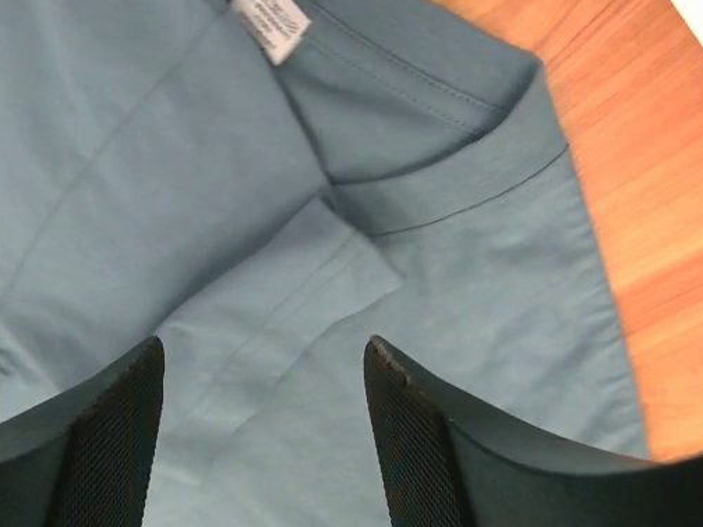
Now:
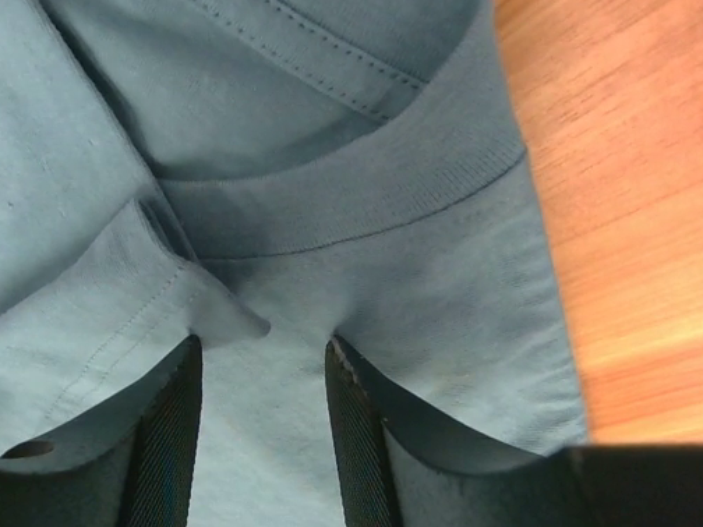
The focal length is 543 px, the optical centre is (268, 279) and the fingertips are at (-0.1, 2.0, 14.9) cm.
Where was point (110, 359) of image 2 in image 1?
[282, 316]
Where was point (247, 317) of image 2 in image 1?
[391, 272]
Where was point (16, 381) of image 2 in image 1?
[203, 342]
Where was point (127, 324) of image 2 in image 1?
[303, 284]
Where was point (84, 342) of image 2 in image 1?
[268, 300]
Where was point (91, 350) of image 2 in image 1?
[270, 309]
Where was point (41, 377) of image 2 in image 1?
[224, 337]
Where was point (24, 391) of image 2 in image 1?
[204, 353]
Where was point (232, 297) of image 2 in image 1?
[381, 258]
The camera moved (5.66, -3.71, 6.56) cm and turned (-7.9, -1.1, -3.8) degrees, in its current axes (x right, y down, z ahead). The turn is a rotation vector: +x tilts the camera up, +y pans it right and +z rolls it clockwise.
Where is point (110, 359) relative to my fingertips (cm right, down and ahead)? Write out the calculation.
Match in image 1: (282, 316)
Lens distortion: small
With the camera's turn undone = (282, 316) rotated by (7.9, 1.1, 3.8) degrees = (292, 242)
Parallax in x = 292 - 110 = 182 px
Pixels from centre = 292 - 268 = 24 px
Depth = (focal length * move right - pixels from centre * move ahead) / parallax = (543 * 5.66 - 24 * 6.56) / 182 = (3073.38 - 157.44) / 182 = 2915.94 / 182 = 16.0 cm
Right of the camera = (x - centre x) * depth / focal length = (110 - 268) * 16.0 / 543 = -4.7 cm
Down from the camera = (y - centre y) * depth / focal length = (359 - 279) * 16.0 / 543 = 2.4 cm
Offset = (right, down, depth) - fingertips = (-4.7, 2.4, 16.0) - (-0.1, 2.0, 14.9) = (-4.6, 0.4, 1.1) cm
Between the fingers? maybe
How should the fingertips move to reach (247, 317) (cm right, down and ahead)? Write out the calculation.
Match in image 1: (391, 272)
Lens distortion: small
With the camera's turn undone = (391, 272) rotated by (7.9, 1.1, 3.8) degrees = (406, 205)
Parallax in x = 406 - 247 = 159 px
Pixels from centre = 406 - 268 = 138 px
Depth = (focal length * move right - pixels from centre * move ahead) / parallax = (543 * 5.66 - 138 * 6.56) / 159 = (3073.38 - 905.28) / 159 = 2168.1 / 159 = 13.6 cm
Right of the camera = (x - centre x) * depth / focal length = (247 - 268) * 13.6 / 543 = -0.5 cm
Down from the camera = (y - centre y) * depth / focal length = (317 - 279) * 13.6 / 543 = 1.0 cm
Offset = (right, down, depth) - fingertips = (-0.5, 1.0, 13.6) - (-0.1, 2.0, 14.9) = (-0.4, -1.0, -1.3) cm
Between the fingers? maybe
